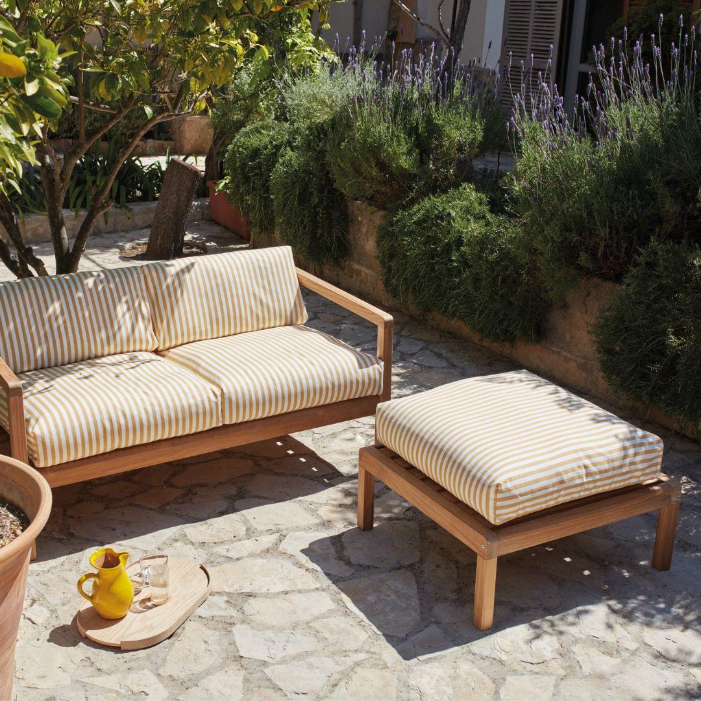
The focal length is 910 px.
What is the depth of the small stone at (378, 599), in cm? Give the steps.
Opposite edges: (343, 598), (419, 599)
Physical size ≈ 30.8 cm
Size in pixels = √((419 − 343)² + (599 − 598)²) = 76 px
Depth = focal length × physical size ÷ size in pixels = 910 × 30.8 ÷ 76 = 368.8 cm
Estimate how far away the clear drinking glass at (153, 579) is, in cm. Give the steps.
Opposite edges: (153, 554), (157, 605)
Physical size ≈ 19.9 cm
Size in pixels = √((157 − 153)² + (605 − 554)²) = 51 px
Depth = focal length × physical size ÷ size in pixels = 910 × 19.9 ÷ 51 = 355.1 cm
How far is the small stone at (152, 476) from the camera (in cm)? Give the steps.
Opposite edges: (130, 478), (174, 468)
Physical size ≈ 23.2 cm
Size in pixels = √((174 − 130)² + (478 − 468)²) = 45 px
Depth = focal length × physical size ÷ size in pixels = 910 × 23.2 ÷ 45 = 469.2 cm
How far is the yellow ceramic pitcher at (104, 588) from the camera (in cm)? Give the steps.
Opposite edges: (105, 547), (105, 619)
Physical size ≈ 27.0 cm
Size in pixels = 619 − 547 = 72 px
Depth = focal length × physical size ÷ size in pixels = 910 × 27.0 ÷ 72 = 341.2 cm
